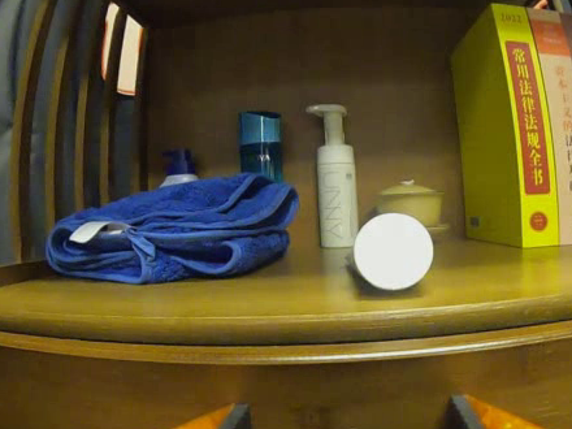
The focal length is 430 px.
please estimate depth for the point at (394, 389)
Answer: Estimated at 5.6 inches.
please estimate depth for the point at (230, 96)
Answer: Estimated at 25.1 inches.
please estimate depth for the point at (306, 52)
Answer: Estimated at 24.3 inches.
